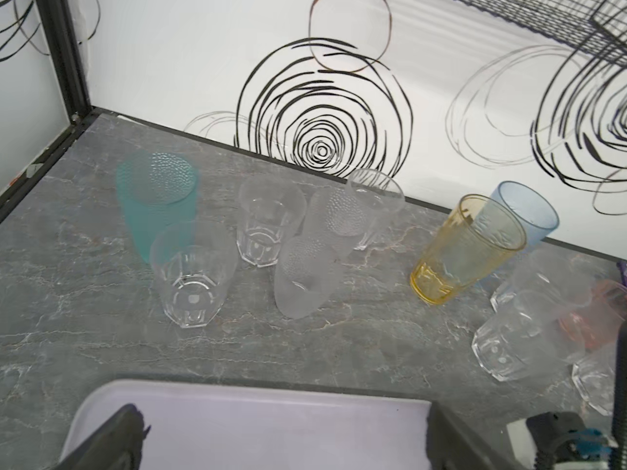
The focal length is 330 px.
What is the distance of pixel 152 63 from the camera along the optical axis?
1.698 feet

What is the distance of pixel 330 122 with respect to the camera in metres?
0.580

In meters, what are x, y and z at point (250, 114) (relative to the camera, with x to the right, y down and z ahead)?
(-0.115, -0.199, 0.571)

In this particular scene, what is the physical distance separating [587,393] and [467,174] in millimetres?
353

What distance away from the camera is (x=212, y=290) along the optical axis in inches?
14.40

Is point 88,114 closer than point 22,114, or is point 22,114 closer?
point 22,114

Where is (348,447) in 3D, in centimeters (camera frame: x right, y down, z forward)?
(3.4, 20.1, 33.7)

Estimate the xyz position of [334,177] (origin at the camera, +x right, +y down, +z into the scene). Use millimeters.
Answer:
(39, -104, 643)

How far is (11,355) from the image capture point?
288 millimetres

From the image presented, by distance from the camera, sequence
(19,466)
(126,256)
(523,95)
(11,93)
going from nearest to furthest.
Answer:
(19,466) < (126,256) < (11,93) < (523,95)

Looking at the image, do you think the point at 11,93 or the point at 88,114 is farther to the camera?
the point at 88,114

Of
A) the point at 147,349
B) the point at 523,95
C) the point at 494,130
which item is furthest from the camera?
the point at 494,130

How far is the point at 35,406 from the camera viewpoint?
272mm

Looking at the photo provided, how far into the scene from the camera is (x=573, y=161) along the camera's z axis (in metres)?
0.608

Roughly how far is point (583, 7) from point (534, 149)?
21.7cm

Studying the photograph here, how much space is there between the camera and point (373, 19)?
472mm

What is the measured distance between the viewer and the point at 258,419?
326 millimetres

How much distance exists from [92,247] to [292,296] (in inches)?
9.86

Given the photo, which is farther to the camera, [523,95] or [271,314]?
[523,95]

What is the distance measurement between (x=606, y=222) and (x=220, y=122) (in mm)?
762

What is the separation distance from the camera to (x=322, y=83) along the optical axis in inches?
21.09

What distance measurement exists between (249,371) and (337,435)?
0.108 m

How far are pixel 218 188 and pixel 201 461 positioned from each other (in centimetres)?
33.5
